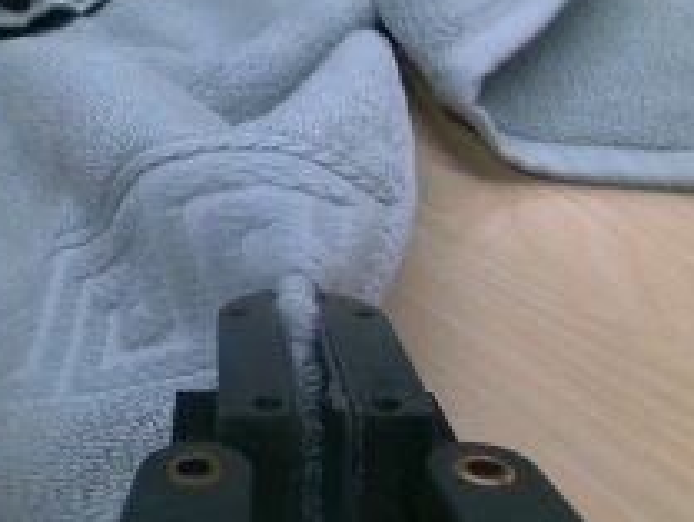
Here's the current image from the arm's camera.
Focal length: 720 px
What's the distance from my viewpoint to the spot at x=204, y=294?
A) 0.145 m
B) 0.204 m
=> A)
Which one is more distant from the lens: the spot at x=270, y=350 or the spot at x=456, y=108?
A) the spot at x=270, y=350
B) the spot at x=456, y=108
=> B)
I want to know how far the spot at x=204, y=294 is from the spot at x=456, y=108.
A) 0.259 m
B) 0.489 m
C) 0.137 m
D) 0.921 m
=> C)
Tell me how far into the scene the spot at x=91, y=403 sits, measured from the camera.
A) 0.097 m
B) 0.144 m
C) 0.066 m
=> B)
